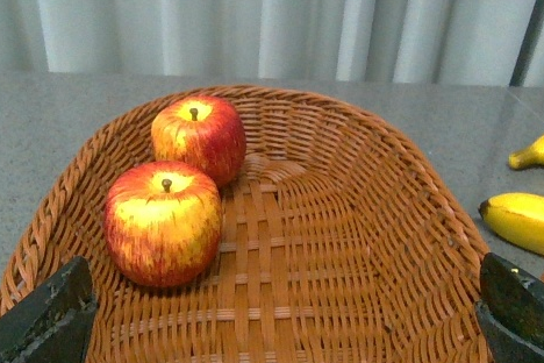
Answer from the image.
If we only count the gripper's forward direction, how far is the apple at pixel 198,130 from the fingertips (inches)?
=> 8.5 inches
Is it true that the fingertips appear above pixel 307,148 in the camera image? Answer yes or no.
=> no
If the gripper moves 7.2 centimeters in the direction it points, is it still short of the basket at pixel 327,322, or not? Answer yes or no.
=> yes
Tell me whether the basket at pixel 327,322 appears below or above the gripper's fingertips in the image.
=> below
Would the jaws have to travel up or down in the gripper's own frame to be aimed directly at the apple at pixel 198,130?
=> down
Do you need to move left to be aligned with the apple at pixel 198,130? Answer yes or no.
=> yes
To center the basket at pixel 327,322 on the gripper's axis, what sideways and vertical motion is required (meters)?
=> right by 0.043 meters; down by 0.138 meters
